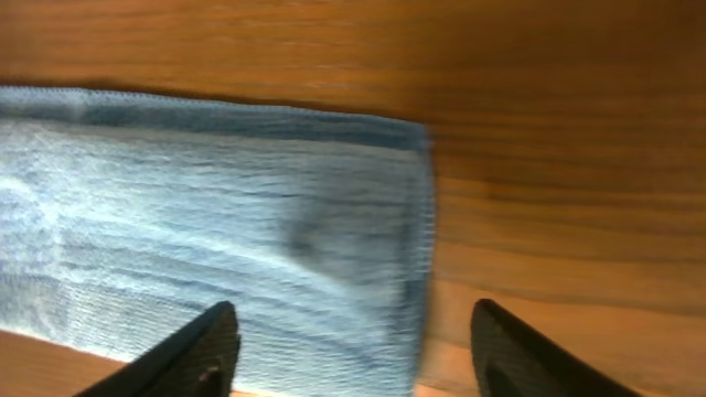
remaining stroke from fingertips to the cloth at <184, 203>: 6 centimetres
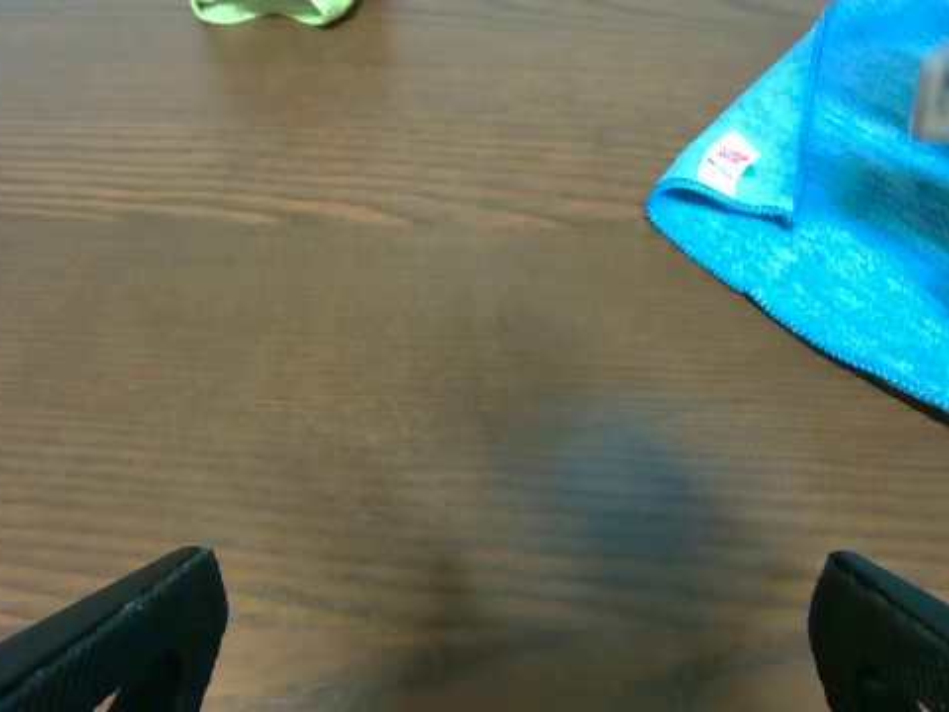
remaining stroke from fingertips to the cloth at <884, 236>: 22 centimetres
